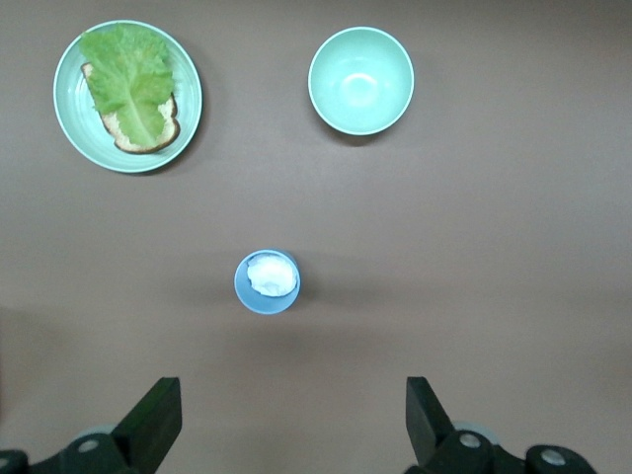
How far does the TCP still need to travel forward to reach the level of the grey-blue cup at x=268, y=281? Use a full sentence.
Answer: The along-axis distance from the fingertips to the grey-blue cup at x=268, y=281 works out to 39.7 centimetres.
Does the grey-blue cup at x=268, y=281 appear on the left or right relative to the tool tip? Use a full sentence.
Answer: To reach the grey-blue cup at x=268, y=281, the hand has to go left.
